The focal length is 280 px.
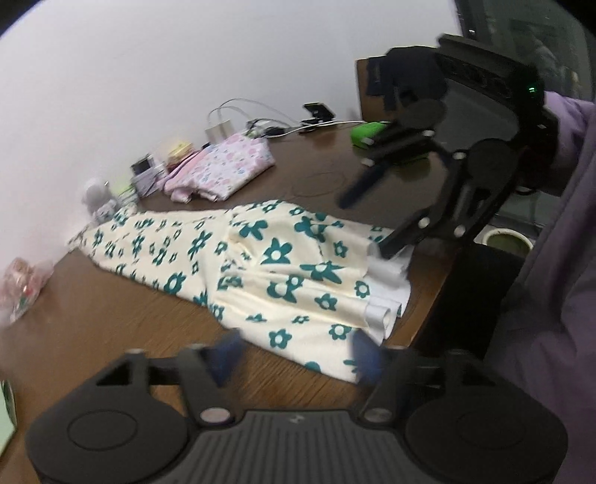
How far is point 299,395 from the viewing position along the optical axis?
0.154 metres

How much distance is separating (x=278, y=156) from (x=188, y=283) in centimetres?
38.1

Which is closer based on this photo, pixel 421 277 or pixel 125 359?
pixel 125 359

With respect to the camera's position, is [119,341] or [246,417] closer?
[246,417]

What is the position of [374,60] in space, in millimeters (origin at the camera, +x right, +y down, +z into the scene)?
(254, -696, 745)

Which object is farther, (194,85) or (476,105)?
(194,85)

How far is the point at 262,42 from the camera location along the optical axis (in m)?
0.725

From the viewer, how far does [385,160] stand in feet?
0.702

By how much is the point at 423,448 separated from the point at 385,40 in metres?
1.200

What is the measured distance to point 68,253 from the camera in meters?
0.568

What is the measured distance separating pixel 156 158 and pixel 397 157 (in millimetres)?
738

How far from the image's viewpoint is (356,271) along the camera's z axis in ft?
0.680

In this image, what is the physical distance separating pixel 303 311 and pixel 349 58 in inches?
47.43

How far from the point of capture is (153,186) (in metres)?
0.655

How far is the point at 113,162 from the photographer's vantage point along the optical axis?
2.054 feet

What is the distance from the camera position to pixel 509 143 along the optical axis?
137mm

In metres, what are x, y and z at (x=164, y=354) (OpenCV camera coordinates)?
(-0.115, 0.078, 0.208)

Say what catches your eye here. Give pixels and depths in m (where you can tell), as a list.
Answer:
- flowered dress [238,261]: 0.243 m
- desk [111,320]: 0.267 m
- table [327,149]: 0.502 m
- purple sleeve [570,123]
